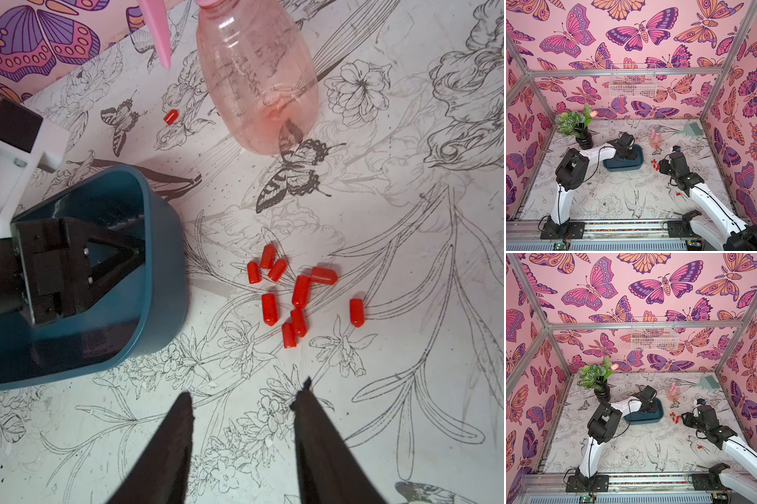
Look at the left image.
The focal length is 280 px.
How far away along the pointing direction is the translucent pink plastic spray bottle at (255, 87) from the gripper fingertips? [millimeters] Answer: Approx. 165 millimeters.
